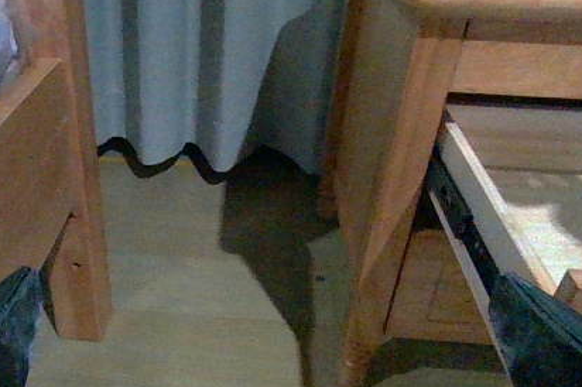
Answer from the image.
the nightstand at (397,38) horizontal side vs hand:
Right
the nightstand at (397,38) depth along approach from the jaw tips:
407 mm
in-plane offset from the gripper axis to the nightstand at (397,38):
Right by 153 mm; down by 75 mm
